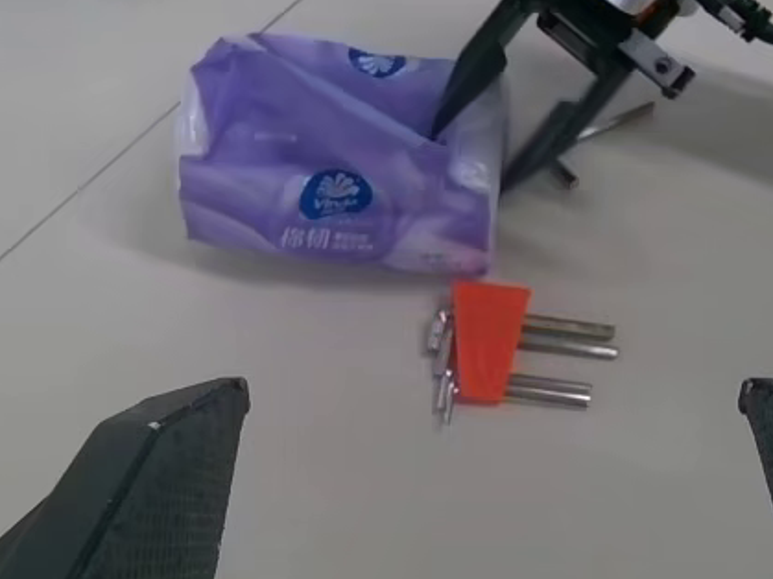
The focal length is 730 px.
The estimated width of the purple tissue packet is 12.0 centimetres.
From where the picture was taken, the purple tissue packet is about 26.6 centimetres away.
